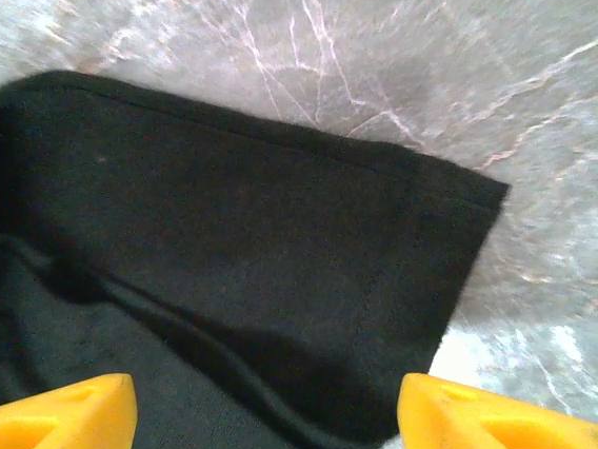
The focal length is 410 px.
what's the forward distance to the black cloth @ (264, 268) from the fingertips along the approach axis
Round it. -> 3 cm in the pointing direction.
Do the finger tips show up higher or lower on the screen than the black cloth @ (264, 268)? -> The finger tips are lower in the picture.
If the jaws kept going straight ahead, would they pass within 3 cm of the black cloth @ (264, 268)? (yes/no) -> Yes.
